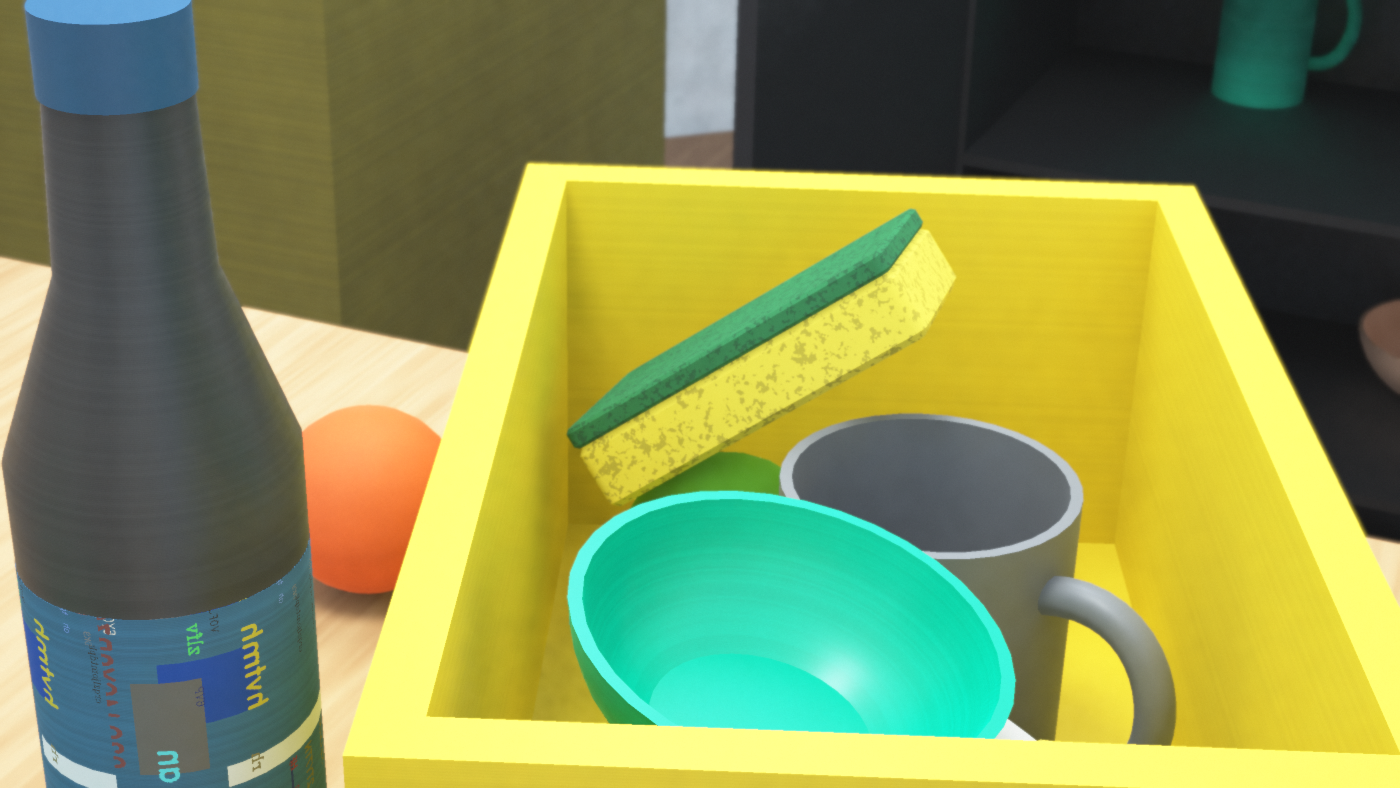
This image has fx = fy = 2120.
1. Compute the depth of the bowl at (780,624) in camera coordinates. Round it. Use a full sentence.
From the viewpoint of this photo, the bowl at (780,624) is 48 cm away.
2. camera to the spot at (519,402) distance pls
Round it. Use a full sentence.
Looking through the camera, the spot at (519,402) is about 52 cm away.
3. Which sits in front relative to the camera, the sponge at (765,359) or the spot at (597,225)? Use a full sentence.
Between the sponge at (765,359) and the spot at (597,225), the one that comes first in depth is the sponge at (765,359).
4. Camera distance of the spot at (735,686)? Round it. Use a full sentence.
Along the camera's viewing axis, the spot at (735,686) is 46 cm out.
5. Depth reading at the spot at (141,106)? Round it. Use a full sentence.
The range from the camera to the spot at (141,106) is 39 cm.
